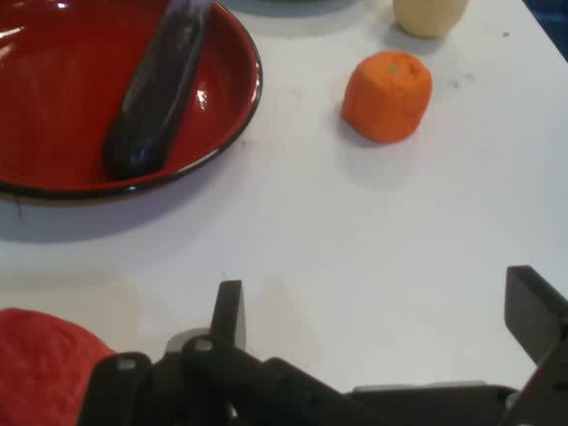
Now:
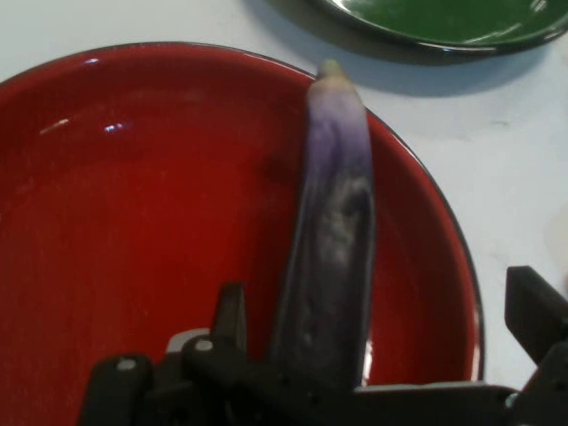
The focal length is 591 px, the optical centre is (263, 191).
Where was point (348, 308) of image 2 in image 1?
[177, 68]
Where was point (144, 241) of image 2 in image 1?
[77, 67]
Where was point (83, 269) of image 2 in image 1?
[39, 76]
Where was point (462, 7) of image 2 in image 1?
out of view
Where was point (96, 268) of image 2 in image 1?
[46, 76]
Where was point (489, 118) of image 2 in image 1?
[310, 29]
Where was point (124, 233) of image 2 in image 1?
[66, 62]
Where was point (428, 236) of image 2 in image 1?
[244, 63]
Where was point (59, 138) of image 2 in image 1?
[32, 14]
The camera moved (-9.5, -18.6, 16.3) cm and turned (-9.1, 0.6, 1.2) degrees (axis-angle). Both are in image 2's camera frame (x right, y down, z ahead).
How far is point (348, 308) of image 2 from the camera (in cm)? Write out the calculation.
In image 1: (177, 68)
Lens distortion: small
Corrected for the turn = (177, 68) rotated by (9.1, -0.6, -1.2) degrees = (163, -32)
Parallax in y = -32 - 308 = -340 px
Pixels from centre = -32 - 191 = -223 px
Depth = (focal length * move down - pixels from centre * move ahead) / parallax = (591 * (-18.6) - (-223) * 16.3) / (-340) = (-10992.6 - (-3634.9)) / (-340) = -7357.7 / (-340) = 21.6 cm
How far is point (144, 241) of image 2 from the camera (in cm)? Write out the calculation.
In image 1: (77, 67)
Lens distortion: small
Corrected for the turn = (77, 67) rotated by (9.1, -0.6, -1.2) degrees = (57, -32)
Parallax in y = -32 - 241 = -273 px
Pixels from centre = -32 - 191 = -223 px
Depth = (focal length * move down - pixels from centre * move ahead) / parallax = (591 * (-18.6) - (-223) * 16.3) / (-273) = (-10992.6 - (-3634.9)) / (-273) = -7357.7 / (-273) = 27.0 cm
